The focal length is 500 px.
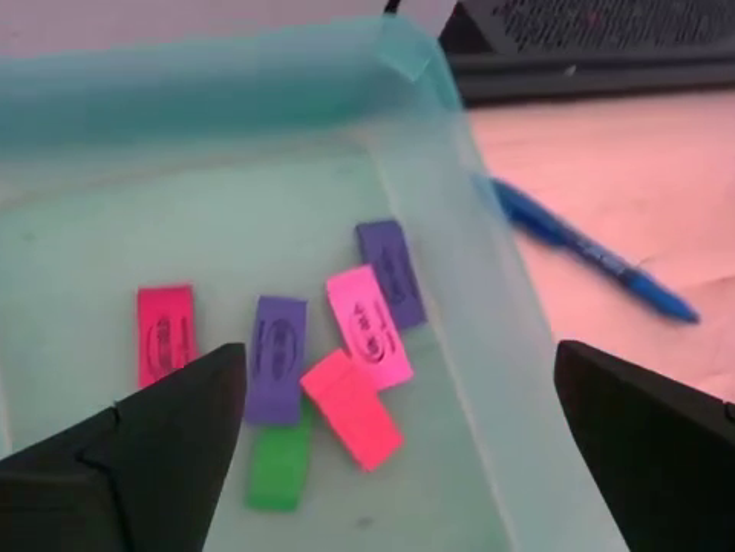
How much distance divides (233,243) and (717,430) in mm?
180

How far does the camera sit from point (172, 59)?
16.2 centimetres

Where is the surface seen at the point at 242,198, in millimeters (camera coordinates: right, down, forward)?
(-55, -34, 216)

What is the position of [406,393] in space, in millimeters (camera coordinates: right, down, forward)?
(16, 50, 211)

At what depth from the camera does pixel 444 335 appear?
0.222 meters

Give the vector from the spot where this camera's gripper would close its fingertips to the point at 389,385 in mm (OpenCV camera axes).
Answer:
(1, 23, 88)

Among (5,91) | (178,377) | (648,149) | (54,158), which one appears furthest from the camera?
(648,149)

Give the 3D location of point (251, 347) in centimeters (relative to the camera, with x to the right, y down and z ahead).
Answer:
(-4.4, 2.7, 18.9)

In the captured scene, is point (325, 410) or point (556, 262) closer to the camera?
point (325, 410)

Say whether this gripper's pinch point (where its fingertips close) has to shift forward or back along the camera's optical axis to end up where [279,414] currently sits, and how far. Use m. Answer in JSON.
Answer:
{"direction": "forward", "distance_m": 0.071}

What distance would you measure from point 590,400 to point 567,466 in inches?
5.81

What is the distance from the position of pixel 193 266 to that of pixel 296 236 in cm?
4.5

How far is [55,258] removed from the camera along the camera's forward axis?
0.625 ft

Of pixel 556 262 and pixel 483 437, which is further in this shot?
pixel 556 262

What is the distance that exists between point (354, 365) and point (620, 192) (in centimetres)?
18.2

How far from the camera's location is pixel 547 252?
0.814 ft

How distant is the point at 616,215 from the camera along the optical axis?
265 millimetres

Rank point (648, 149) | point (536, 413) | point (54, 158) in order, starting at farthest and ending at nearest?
point (648, 149), point (536, 413), point (54, 158)

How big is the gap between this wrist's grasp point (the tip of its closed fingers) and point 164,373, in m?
0.111

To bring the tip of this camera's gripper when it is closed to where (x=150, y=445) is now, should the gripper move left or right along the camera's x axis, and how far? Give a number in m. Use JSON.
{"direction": "left", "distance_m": 0.037}

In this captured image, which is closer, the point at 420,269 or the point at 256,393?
the point at 256,393

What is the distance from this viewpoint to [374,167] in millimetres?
236

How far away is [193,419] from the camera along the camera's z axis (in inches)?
3.08

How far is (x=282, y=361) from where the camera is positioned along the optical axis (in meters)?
0.188

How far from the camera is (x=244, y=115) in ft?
0.689

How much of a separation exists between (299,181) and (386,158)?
0.146 feet

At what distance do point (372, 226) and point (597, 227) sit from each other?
124 millimetres
